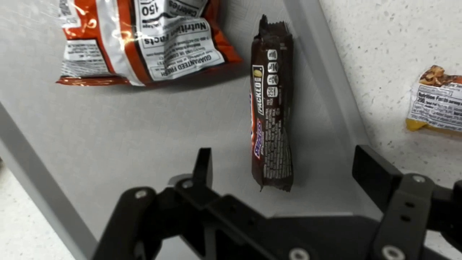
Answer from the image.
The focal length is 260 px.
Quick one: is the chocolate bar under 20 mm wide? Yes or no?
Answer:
No.
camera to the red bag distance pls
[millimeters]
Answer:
162
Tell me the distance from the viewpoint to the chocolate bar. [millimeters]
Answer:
192
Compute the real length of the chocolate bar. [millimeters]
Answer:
128
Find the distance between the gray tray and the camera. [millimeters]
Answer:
245
